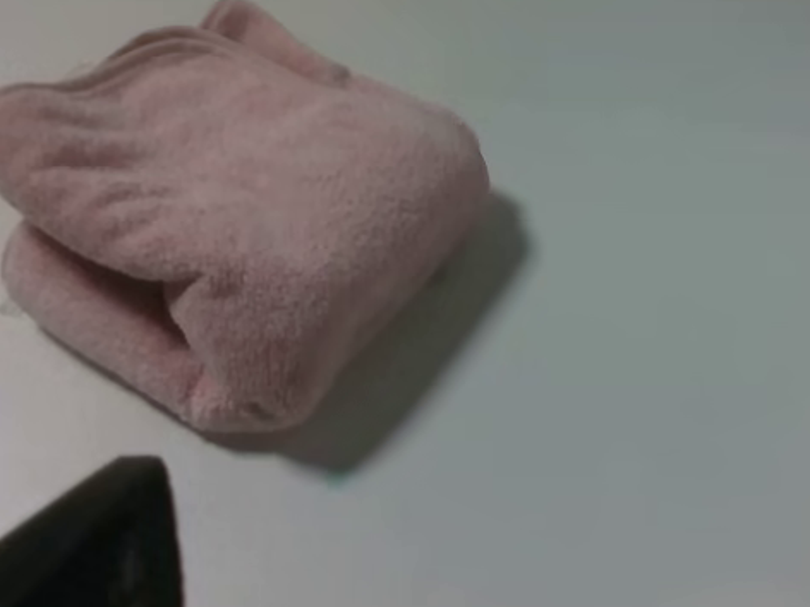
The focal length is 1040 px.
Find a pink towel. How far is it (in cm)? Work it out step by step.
Position in the image: (235, 201)
Edges: (32, 84), (392, 314)
Apparent size = √((392 − 32)² + (314 − 84)²) = 427 px
Physical size ≈ 17.7 cm
Distance from the camera = focal length × physical size ÷ apparent size = 1040 × 17.7 ÷ 427 = 43.1 cm
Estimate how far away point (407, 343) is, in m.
0.45
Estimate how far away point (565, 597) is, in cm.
37.6
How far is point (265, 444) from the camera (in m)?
0.41
